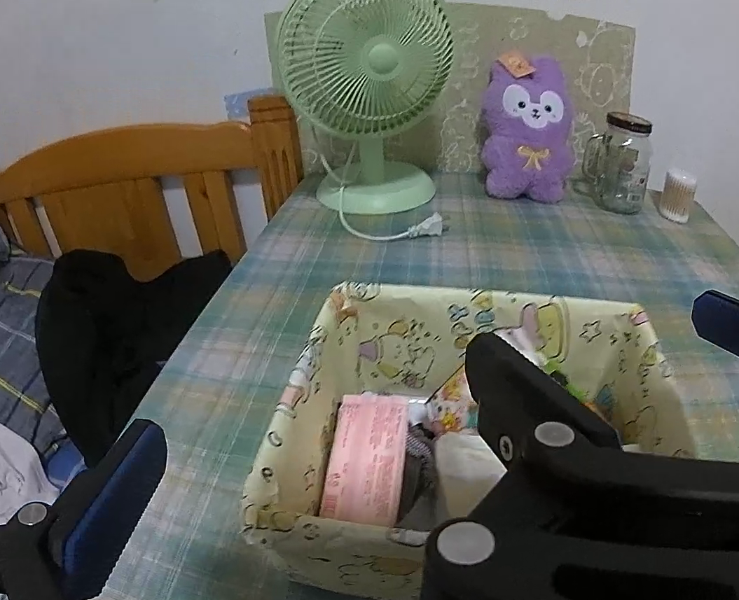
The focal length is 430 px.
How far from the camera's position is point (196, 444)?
278 millimetres

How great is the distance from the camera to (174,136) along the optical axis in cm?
67.9

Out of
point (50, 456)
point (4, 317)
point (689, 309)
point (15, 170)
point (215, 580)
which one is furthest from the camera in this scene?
point (15, 170)

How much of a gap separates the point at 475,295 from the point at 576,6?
0.567 meters

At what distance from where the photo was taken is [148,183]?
0.747 metres

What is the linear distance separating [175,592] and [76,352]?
0.581m

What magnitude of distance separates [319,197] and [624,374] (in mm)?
488

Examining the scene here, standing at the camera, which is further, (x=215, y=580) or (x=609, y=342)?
(x=609, y=342)

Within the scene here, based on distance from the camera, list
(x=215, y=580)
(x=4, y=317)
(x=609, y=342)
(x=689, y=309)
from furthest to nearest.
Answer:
(x=4, y=317), (x=689, y=309), (x=609, y=342), (x=215, y=580)

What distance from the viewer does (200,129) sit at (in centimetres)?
66.7

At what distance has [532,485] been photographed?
6.4 cm

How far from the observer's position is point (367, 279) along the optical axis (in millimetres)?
440

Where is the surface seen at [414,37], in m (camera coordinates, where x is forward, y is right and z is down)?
(0.412, 0.054, -0.289)

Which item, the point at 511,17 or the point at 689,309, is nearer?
the point at 689,309

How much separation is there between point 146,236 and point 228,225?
0.210m

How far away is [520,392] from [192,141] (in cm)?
75.2

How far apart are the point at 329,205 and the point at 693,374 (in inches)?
19.28

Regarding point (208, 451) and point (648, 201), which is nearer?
point (208, 451)

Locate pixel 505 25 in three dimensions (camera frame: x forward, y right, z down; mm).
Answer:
(532, 213, -411)

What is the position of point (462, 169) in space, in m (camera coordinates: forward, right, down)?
(0.682, 0.156, -0.215)

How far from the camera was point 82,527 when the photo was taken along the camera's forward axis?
0.198ft

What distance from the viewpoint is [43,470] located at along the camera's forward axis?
539mm

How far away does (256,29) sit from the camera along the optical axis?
1.893 feet
